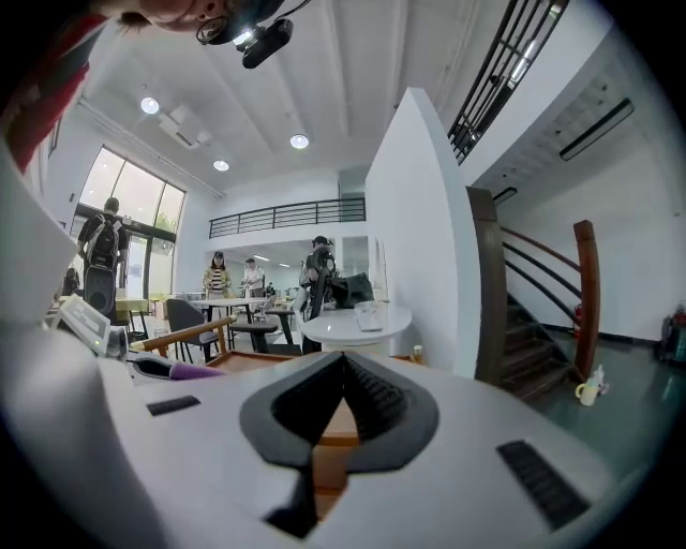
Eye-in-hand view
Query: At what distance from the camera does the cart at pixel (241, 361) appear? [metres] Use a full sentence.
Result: The estimated depth of the cart at pixel (241, 361) from the camera is 0.445 m.
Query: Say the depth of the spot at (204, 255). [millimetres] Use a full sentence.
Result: Looking through the camera, the spot at (204, 255) is about 4773 mm away.
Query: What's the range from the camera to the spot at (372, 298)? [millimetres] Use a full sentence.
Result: The z-distance from the camera to the spot at (372, 298) is 1197 mm.
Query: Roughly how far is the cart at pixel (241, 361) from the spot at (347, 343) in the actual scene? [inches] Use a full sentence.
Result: In the real scene, the cart at pixel (241, 361) and the spot at (347, 343) are separated by 14.2 in, point to point.
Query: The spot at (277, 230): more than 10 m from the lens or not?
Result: No.
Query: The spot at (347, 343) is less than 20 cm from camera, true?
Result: No.
